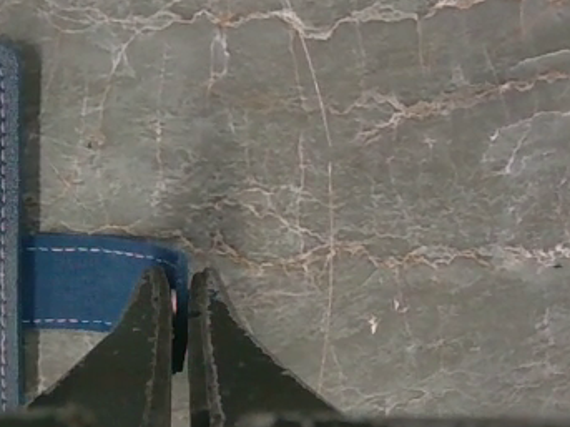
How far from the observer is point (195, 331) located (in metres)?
0.108

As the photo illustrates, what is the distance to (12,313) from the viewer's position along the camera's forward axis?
151 mm

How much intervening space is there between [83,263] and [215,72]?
0.168 ft

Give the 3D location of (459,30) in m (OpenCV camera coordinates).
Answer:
(0.038, -0.041, 0.165)

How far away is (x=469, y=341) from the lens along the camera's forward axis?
18.2 centimetres

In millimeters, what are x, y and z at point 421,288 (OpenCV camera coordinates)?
(32, 18, 176)

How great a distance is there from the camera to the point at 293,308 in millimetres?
170

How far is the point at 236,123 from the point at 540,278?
0.084 metres

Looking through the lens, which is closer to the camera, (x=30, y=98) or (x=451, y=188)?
(x=30, y=98)

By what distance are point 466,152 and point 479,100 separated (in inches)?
0.47

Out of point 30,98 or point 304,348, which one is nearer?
point 30,98

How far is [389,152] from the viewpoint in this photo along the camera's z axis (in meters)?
0.168

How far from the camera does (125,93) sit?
5.97 inches

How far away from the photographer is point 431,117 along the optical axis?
0.551ft

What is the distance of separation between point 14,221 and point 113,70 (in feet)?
0.127

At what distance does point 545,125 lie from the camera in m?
0.175

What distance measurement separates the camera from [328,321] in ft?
0.566

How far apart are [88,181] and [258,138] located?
39 mm

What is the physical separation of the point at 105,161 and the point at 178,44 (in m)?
0.030

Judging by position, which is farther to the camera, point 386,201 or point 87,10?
point 386,201

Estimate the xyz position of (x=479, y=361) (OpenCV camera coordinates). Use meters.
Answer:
(0.047, 0.036, 0.183)
